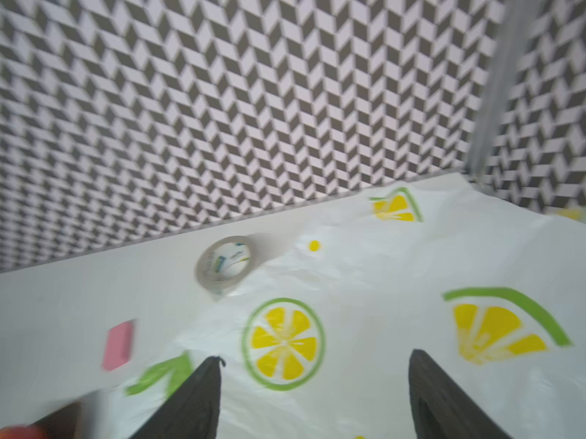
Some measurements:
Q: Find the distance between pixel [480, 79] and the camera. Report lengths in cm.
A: 40 cm
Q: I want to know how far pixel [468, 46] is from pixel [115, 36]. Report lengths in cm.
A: 51 cm
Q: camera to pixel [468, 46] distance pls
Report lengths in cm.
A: 37 cm
